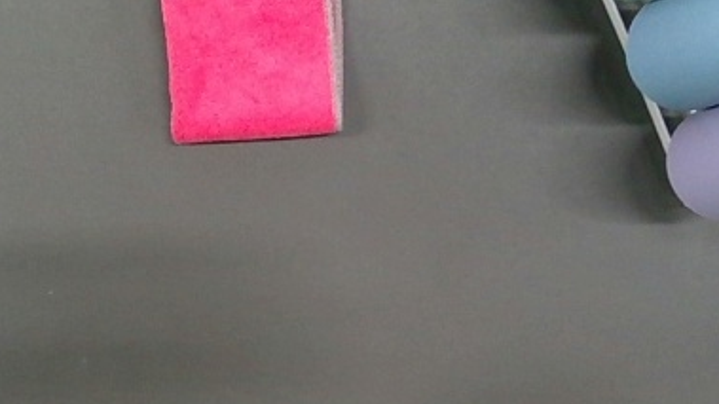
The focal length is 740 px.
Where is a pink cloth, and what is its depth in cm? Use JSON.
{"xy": [253, 38], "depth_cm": 50.5}
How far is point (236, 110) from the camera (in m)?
0.517
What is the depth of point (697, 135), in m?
0.459
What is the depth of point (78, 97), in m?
0.535
